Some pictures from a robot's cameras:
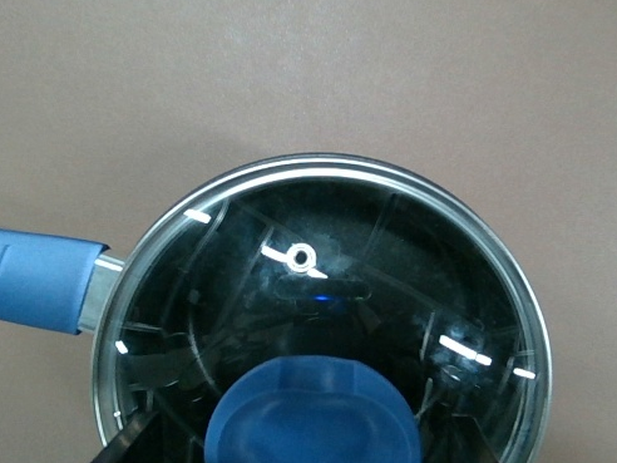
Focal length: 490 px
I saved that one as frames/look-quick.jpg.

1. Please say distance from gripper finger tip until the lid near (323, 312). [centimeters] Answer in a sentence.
The separation between the fingertips and the lid near (323, 312) measures 3.8 centimetres.
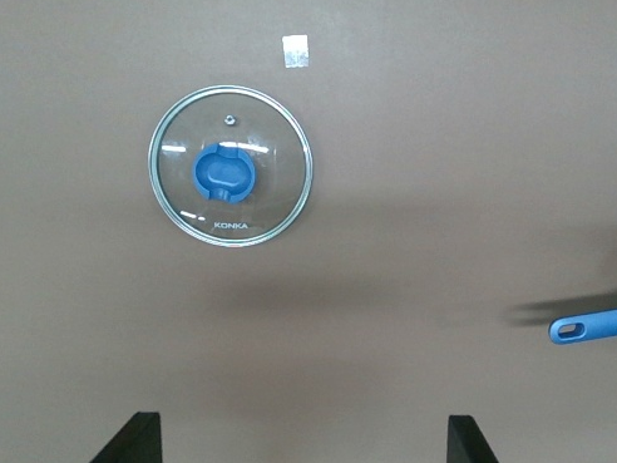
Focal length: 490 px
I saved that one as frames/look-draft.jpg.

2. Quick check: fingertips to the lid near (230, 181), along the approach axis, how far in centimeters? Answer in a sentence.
In the pointing direction, the distance still to close between the jaws and the lid near (230, 181) is 32.0 centimetres.
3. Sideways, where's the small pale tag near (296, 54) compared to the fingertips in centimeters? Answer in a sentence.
Measured sideways from the fingers, the position of the small pale tag near (296, 54) is 3.2 centimetres left.
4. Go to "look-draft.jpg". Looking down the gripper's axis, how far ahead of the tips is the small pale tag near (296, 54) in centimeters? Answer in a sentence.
Measured along the approach axis, the fingertips are short of the small pale tag near (296, 54) by 35.3 centimetres.
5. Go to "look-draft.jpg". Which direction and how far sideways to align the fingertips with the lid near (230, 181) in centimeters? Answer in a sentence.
The horizontal offset in the image from the tool tip to the lid near (230, 181) is 9.5 centimetres left.
